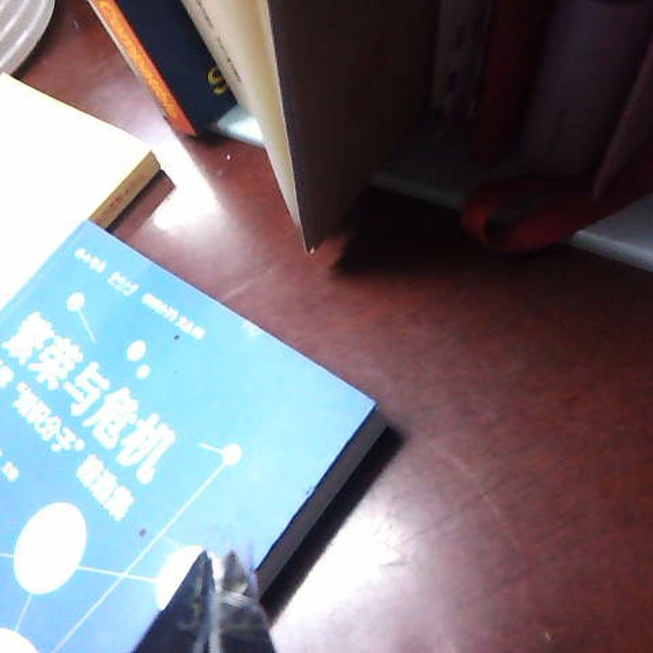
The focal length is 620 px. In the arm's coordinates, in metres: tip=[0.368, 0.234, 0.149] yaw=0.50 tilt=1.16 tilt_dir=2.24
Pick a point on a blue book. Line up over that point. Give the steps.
Blue book: pixel (120, 429)
Where the gripper would land: (373, 644)
Error right in the image ≈ -0.079 m
Error up in the image ≈ 0.066 m
Image right, in the arm's axes = (cos(yaw), sin(yaw)) = (cos(0.50), sin(0.50)) = (0.878, 0.479)
Image up, in the arm's axes = (-sin(yaw), cos(yaw)) = (-0.479, 0.878)
Move = error right × image right + error up × image up = -0.079 × (0.878, 0.479) + 0.066 × (-0.479, 0.878) = (-0.101, 0.020) m
Goal = tip + move = (0.368, 0.234) + (-0.101, 0.020) = (0.267, 0.254) m
Length of the move = √((-0.101)² + 0.020²) = 0.103 m
Lined up before moving (within 0.02 m)? 0.103 ≥ 0.02, so no
